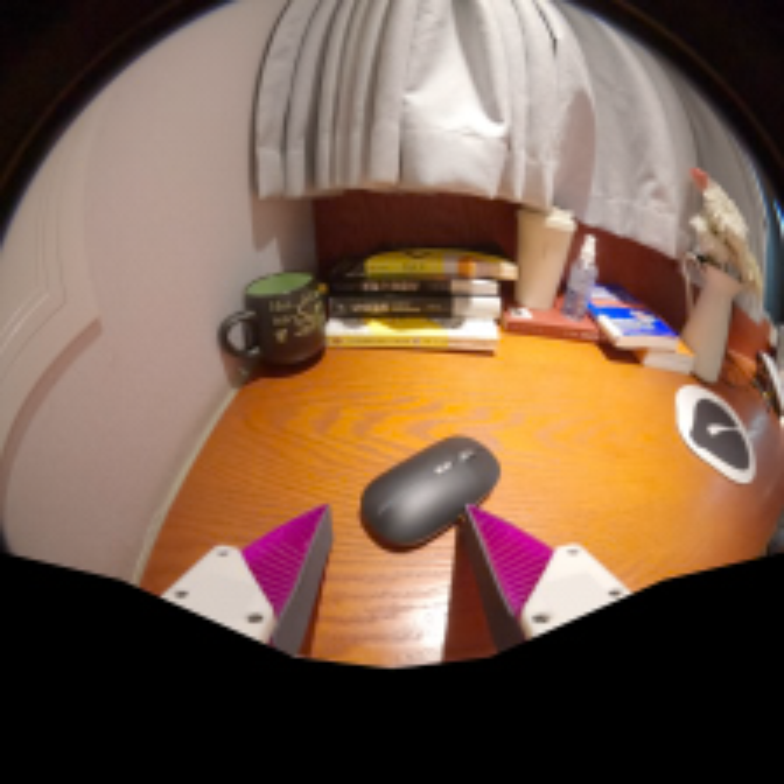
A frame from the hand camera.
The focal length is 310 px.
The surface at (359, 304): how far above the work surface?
4.4 centimetres.
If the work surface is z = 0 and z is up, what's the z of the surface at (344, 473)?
0.0 centimetres.
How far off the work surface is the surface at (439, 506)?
2.2 centimetres.
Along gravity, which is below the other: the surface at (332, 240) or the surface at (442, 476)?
The surface at (442, 476).
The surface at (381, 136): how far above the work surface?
25.3 centimetres.
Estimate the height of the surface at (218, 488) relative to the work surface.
0.0 centimetres.
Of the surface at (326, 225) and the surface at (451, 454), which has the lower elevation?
The surface at (451, 454).
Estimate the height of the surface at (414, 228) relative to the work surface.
11.5 centimetres.
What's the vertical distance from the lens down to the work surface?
19.7 centimetres.
